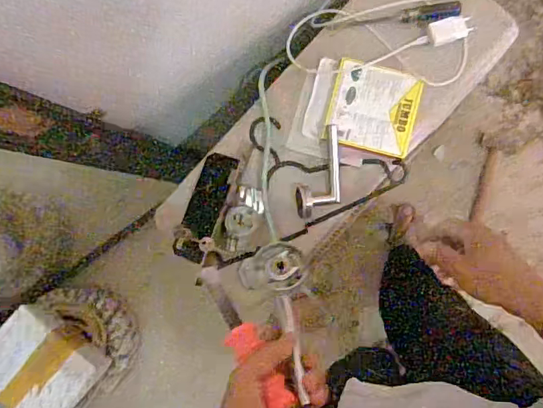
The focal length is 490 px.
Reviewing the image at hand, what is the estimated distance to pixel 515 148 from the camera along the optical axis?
46.42 inches

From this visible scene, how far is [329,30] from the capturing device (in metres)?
0.779

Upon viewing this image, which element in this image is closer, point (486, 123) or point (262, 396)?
point (262, 396)

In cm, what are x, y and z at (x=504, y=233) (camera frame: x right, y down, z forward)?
(58.1, 7.2, 115.9)

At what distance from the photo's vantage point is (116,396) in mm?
1251

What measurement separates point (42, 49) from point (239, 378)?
19.84 inches

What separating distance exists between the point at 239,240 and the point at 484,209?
71.4 cm

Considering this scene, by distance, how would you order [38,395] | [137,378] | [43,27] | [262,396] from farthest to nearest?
[137,378]
[38,395]
[43,27]
[262,396]

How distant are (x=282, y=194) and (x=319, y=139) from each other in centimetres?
10.7

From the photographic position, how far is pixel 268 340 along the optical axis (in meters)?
0.478

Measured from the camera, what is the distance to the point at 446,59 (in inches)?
29.07

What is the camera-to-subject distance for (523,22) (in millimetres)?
1184

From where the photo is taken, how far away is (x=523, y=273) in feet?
3.670

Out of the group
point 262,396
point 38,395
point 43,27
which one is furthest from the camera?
point 38,395

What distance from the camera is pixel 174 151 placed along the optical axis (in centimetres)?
88.6

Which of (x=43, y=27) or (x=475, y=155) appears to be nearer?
(x=43, y=27)

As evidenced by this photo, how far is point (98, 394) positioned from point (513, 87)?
4.128 ft

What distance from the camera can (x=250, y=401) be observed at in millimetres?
442

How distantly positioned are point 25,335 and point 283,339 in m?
0.896

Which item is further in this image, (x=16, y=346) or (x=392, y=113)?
(x=16, y=346)

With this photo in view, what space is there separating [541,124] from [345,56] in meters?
0.696

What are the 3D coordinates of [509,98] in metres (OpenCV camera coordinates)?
(0.611, -0.270, 1.185)

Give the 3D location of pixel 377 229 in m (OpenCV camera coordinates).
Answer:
(0.268, 0.061, 1.190)
